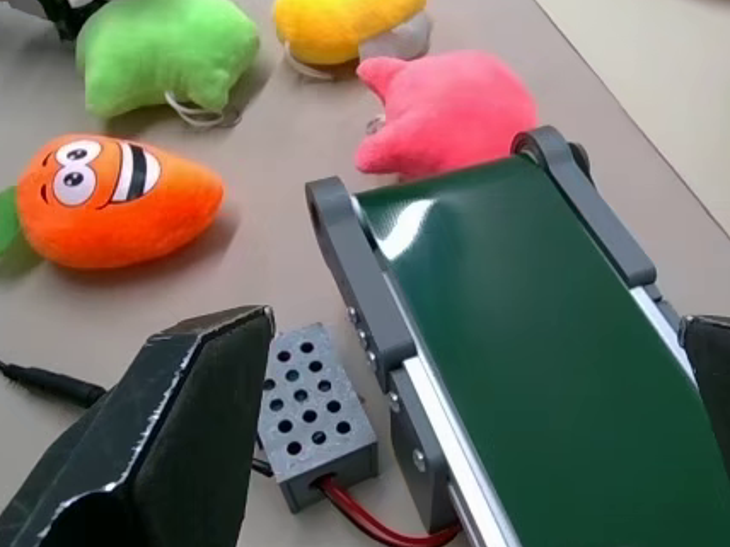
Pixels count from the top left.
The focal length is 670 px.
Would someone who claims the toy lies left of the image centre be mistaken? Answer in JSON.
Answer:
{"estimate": "no"}
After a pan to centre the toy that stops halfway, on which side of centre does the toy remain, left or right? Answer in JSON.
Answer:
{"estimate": "left"}
